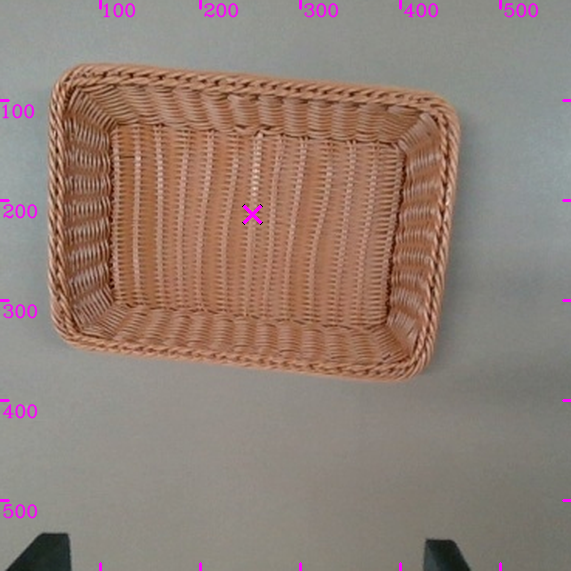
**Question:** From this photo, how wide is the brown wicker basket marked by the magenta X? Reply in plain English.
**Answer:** The span of the brown wicker basket marked by the magenta X from edge to edge is 243 mm.

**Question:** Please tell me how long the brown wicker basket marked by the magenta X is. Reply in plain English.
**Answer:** In real life, the brown wicker basket marked by the magenta X is about 346 mm long.

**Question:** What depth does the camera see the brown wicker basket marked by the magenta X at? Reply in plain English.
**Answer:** Relative to the camera, the brown wicker basket marked by the magenta X sits at a depth of 567 mm.

